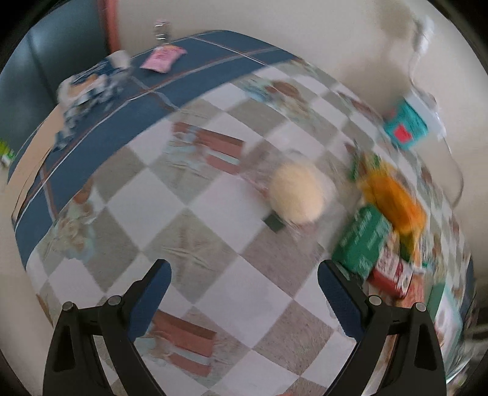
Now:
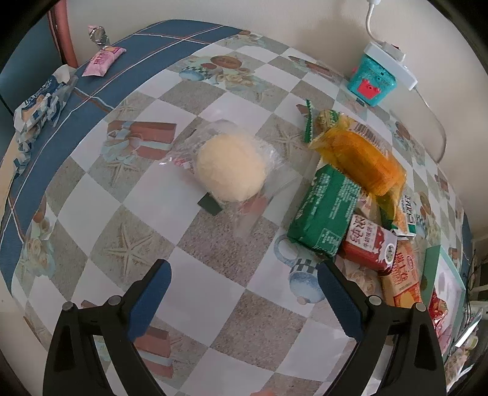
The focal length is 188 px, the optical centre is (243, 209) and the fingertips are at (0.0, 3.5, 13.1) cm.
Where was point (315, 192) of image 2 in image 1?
[360, 225]
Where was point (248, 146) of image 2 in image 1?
[316, 178]
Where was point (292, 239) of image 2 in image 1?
[336, 262]
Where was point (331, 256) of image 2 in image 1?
[363, 279]
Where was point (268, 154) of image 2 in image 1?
[329, 187]
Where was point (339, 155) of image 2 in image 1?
[377, 196]
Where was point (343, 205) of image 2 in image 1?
[377, 239]
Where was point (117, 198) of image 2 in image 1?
[181, 199]
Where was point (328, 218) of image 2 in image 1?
[366, 248]
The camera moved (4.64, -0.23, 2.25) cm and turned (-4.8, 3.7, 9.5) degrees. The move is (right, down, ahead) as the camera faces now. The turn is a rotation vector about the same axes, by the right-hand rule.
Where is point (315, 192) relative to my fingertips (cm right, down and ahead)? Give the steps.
In image 1: (360, 225)
Lens distortion: too large to triangulate
Depth by eye: about 14.8 cm
Right of the camera: about 6.1 cm
Down from the camera: about -1.5 cm
From the fingertips = (right, down, depth) - fingertips = (6.1, -1.5, 14.8) - (0.0, 3.5, 13.1) = (6.1, -5.0, 1.7) cm
Would the fingertips close on that exact spot? no
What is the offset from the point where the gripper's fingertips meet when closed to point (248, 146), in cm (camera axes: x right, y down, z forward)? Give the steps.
In image 1: (316, 178)
Lens distortion: too large to triangulate
Depth by eye: about 13.9 cm
Right of the camera: about 0.4 cm
Down from the camera: about -4.9 cm
From the fingertips = (right, down, depth) - fingertips = (0.4, -4.9, 13.9) - (0.0, 3.5, 13.1) = (0.4, -8.4, 0.8) cm
Would the fingertips close on that exact spot? no
